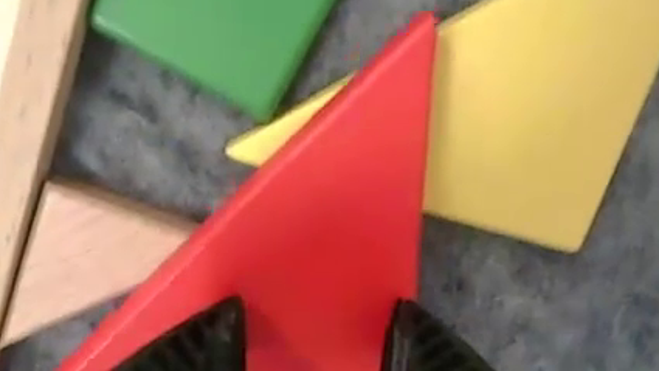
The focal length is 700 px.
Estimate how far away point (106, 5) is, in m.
0.12
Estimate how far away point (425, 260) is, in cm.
14.0
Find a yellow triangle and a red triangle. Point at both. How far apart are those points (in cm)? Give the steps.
Yellow triangle: pixel (549, 101), depth ≈ 12.6 cm
Red triangle: pixel (324, 211), depth ≈ 12.4 cm
Difference across the image ≈ 4.5 cm
Depth difference = 12.6 − 12.4 = 0.2 cm
Total distance = √(difference across the image² + depth difference²) = √(4.5² + 0.2²) = 4.5 cm
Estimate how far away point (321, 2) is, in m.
0.12
